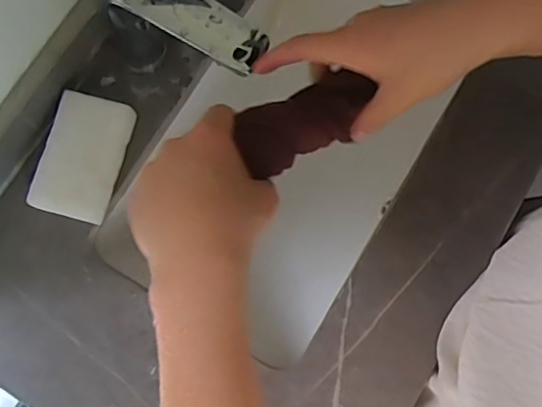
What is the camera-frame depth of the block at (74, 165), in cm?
47.1
